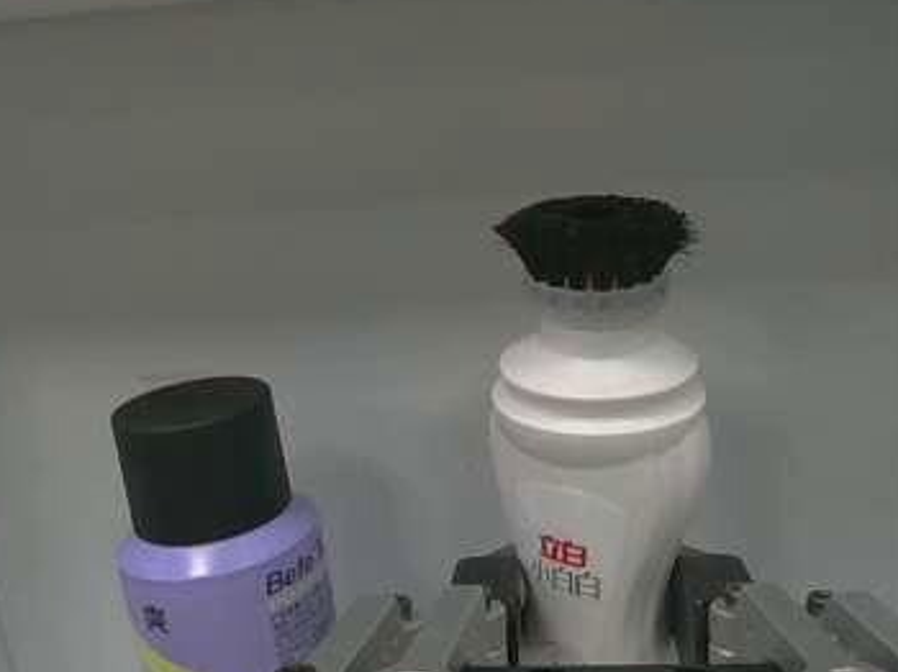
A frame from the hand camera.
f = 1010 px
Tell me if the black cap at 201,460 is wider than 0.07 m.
No

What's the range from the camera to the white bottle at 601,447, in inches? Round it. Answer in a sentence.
Looking through the camera, the white bottle at 601,447 is about 7 in away.

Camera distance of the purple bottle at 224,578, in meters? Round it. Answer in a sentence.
The camera sees the purple bottle at 224,578 at a depth of 0.20 m.

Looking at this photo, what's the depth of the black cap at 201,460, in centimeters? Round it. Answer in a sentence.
The z-distance from the camera to the black cap at 201,460 is 20 cm.

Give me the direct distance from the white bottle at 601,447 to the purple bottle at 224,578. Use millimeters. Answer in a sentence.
The purple bottle at 224,578 lies at a distance from the white bottle at 601,447 of about 83 mm.

